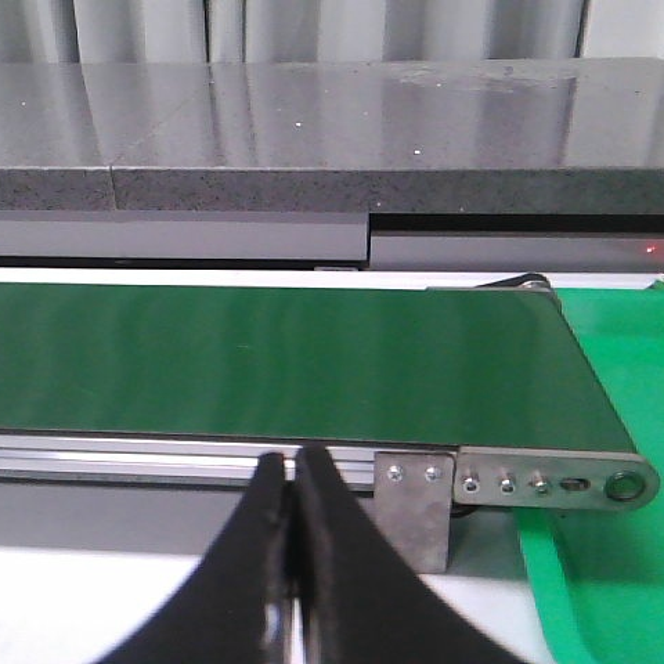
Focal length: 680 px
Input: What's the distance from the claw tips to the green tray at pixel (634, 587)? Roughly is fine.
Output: The fingertips are 240 mm from the green tray at pixel (634, 587).
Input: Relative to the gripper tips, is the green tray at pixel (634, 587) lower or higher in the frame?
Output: In the frame, the green tray at pixel (634, 587) appears lower than the gripper tips.
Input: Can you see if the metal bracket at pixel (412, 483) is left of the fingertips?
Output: no
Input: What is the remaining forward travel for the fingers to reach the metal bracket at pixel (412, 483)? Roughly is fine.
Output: I'd say 140 mm.
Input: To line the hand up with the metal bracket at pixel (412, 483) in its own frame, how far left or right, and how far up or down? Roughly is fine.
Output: In the gripper frame, pointing the fingers straight at the metal bracket at pixel (412, 483) calls for a shift of 49 mm right and 92 mm down.
